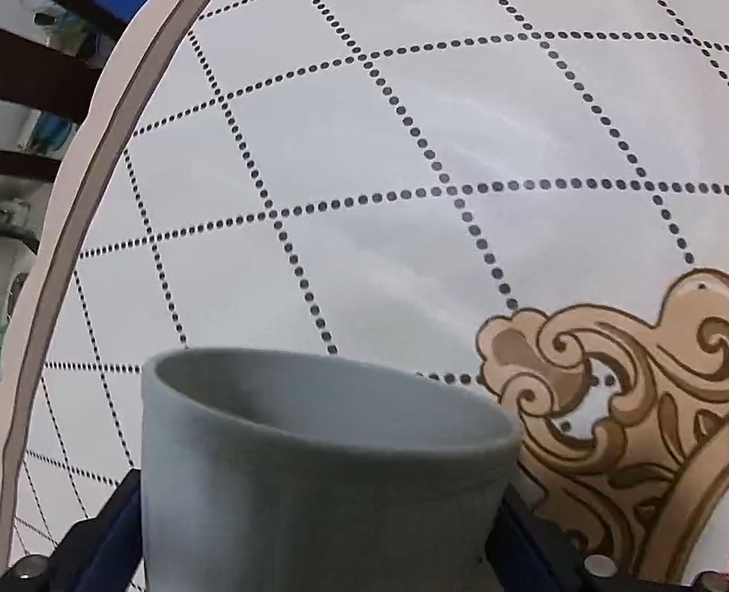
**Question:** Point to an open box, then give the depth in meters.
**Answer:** I can't find the open box in this picture.

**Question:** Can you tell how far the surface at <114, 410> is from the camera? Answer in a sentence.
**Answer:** The camera's distance to the surface at <114, 410> comes out to 0.175 meters.

